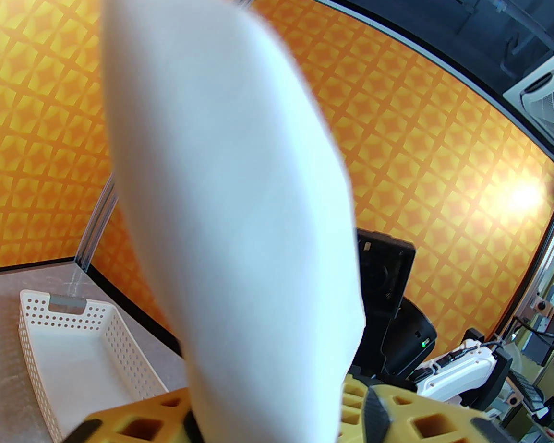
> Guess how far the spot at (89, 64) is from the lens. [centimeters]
47.0cm
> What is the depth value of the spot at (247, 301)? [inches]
2.0in
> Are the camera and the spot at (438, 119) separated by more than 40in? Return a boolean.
False
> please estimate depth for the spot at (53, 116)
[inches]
18.3in
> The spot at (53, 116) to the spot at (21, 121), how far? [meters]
0.077m
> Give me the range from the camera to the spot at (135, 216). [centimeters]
5.0cm
